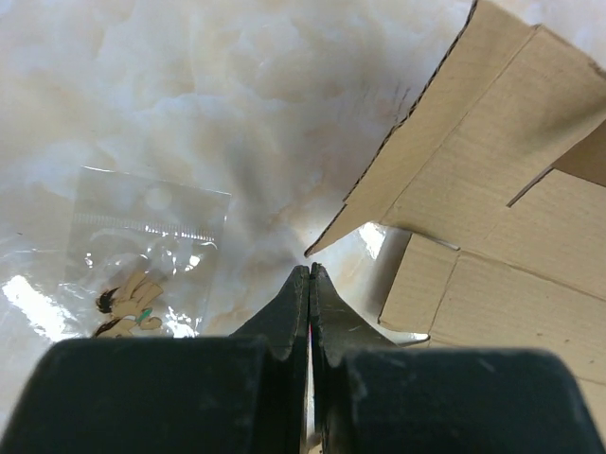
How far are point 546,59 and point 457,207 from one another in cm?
6.8

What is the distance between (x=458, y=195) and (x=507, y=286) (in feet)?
0.221

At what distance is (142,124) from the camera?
12.9 cm

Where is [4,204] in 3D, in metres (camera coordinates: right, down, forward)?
(-0.099, -0.007, 0.119)

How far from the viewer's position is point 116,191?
0.425 feet

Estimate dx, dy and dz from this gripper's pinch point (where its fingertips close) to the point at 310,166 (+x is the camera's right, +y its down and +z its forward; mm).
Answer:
(0, -44, 3)

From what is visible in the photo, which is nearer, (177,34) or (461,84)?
(461,84)

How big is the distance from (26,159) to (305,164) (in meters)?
0.096

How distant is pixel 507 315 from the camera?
0.198 meters

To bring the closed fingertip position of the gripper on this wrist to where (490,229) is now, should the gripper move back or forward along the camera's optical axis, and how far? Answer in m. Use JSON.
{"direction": "forward", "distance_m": 0.027}

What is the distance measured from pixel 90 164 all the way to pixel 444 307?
166 mm

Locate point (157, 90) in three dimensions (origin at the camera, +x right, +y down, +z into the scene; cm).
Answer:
(-5.2, -4.8, 12.8)

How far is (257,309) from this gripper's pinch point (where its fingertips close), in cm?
2.8

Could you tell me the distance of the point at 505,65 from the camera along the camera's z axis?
0.113m

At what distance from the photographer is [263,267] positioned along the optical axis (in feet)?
0.502

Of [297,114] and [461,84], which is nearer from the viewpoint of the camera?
[461,84]

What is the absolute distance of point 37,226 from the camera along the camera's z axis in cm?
12.3

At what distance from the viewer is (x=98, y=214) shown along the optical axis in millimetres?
129

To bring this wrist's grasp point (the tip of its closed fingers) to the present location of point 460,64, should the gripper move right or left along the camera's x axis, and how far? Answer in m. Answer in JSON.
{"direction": "right", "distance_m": 0.038}

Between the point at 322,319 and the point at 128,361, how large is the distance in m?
0.061

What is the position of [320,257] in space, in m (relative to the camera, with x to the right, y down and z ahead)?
(0.005, 0.013, 0.161)

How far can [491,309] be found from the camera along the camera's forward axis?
0.194m

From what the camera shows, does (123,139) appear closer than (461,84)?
No

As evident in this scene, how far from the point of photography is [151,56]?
12.6 cm

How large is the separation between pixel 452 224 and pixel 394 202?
34mm
